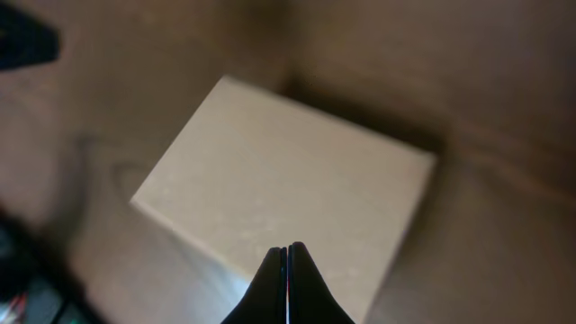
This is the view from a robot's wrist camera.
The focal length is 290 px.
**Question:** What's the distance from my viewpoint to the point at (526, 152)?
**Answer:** I'd estimate 0.278 meters.

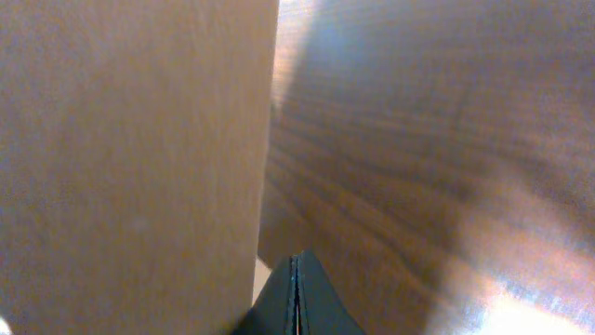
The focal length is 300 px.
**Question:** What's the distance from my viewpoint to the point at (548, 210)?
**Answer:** I'd estimate 0.121 meters.

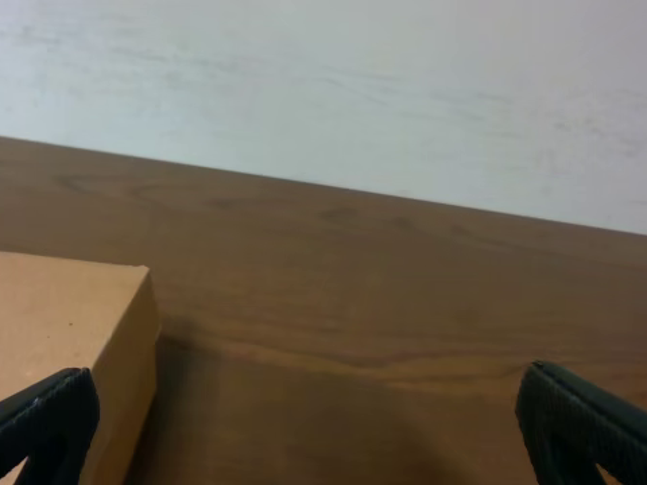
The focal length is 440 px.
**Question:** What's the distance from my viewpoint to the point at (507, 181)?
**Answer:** I'd estimate 0.598 meters.

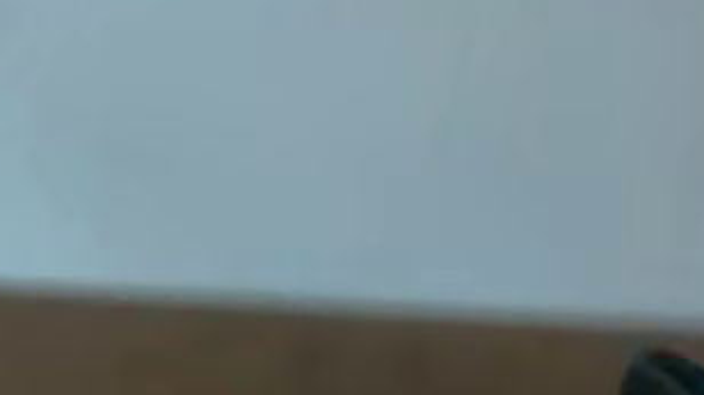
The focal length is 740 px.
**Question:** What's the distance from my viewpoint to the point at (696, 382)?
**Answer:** I'd estimate 0.089 meters.

